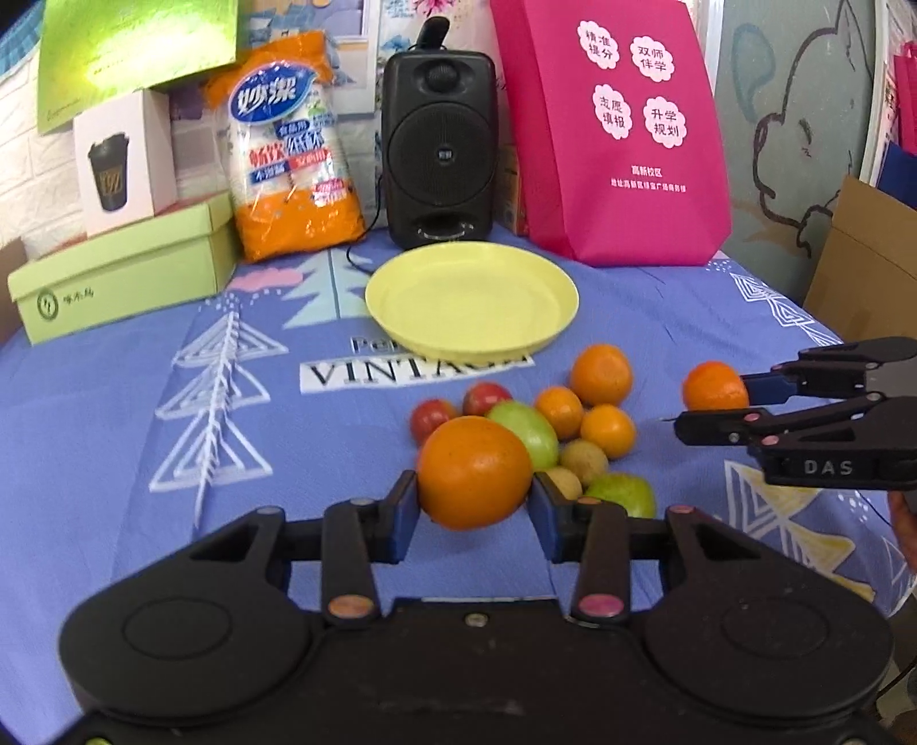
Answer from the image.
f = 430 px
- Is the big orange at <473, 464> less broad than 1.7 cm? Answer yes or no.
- No.
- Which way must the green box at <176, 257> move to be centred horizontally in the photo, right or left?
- Right.
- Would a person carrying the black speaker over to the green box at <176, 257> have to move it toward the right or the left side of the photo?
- Left.
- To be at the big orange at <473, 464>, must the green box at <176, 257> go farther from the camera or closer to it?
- Closer.
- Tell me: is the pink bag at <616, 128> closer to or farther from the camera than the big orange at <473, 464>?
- Farther.
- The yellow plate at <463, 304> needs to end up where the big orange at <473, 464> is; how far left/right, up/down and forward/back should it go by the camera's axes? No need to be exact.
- Right by 1 cm; down by 9 cm; back by 24 cm.
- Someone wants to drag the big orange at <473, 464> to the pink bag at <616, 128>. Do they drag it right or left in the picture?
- Right.
